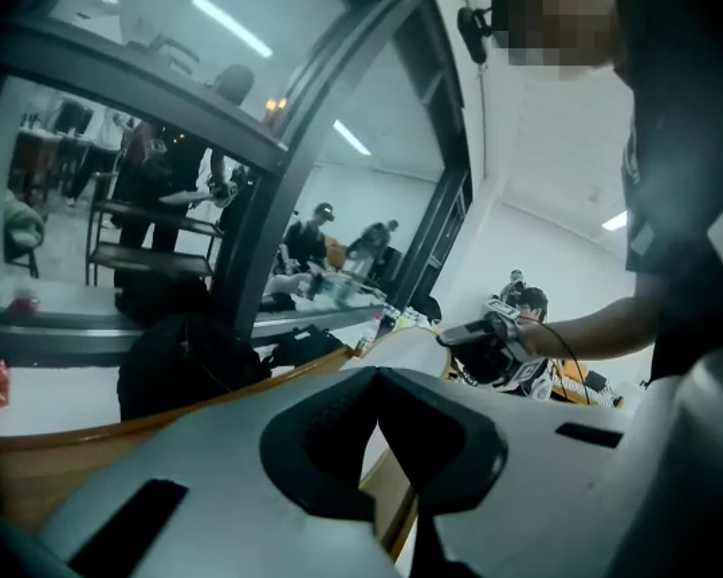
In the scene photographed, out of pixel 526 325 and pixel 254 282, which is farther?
pixel 254 282

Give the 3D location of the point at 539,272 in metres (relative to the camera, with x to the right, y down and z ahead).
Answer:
(3.053, -0.218, 2.756)

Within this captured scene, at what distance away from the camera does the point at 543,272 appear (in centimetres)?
272.4

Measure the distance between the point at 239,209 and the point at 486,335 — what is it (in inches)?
28.90

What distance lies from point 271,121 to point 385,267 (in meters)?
1.715

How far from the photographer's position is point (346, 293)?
1.671 m

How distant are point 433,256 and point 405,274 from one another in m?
0.580

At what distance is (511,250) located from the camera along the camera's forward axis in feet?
9.764

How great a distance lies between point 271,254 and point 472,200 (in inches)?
117.67

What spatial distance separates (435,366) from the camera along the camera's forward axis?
286 mm

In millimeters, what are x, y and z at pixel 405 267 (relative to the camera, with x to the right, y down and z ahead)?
(467, -224, 2089)

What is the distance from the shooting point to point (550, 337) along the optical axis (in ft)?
0.905

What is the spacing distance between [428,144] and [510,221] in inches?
98.70

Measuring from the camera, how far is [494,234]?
3.110 meters

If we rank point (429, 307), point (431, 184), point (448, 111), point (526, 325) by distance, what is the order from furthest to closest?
point (429, 307), point (431, 184), point (448, 111), point (526, 325)

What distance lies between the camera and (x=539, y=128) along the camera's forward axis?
1.334 metres

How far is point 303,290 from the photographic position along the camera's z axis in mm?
1372

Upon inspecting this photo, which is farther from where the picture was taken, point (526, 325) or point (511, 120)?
point (511, 120)

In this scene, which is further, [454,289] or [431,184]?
[454,289]

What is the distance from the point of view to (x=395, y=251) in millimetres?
2057

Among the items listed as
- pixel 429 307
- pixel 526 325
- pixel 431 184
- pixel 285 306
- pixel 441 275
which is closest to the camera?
pixel 526 325

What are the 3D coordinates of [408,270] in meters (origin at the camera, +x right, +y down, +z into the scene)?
(0.494, -0.195, 2.081)

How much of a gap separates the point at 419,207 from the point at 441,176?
17.47 inches
